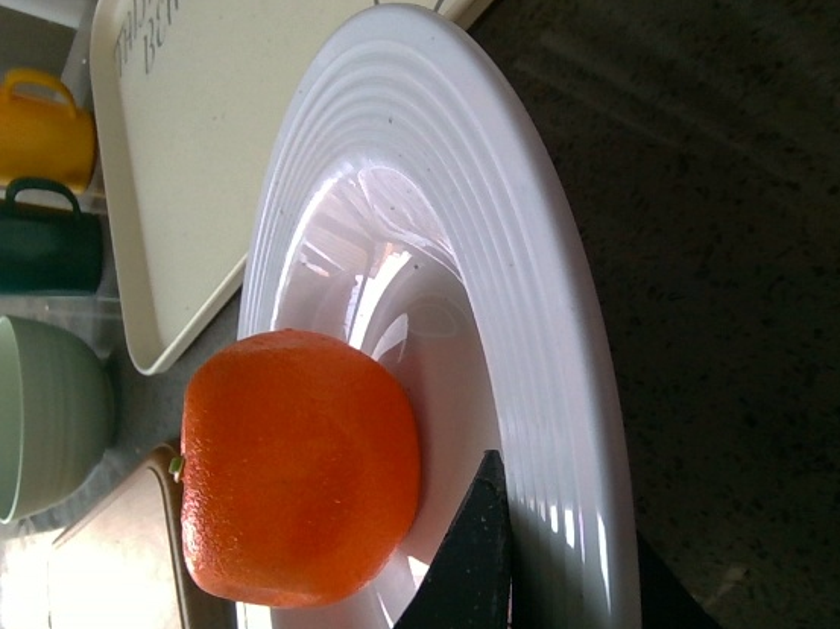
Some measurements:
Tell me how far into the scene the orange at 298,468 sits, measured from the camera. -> Approximately 14.1 centimeters.
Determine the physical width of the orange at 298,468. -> Approximately 5.8 centimeters.
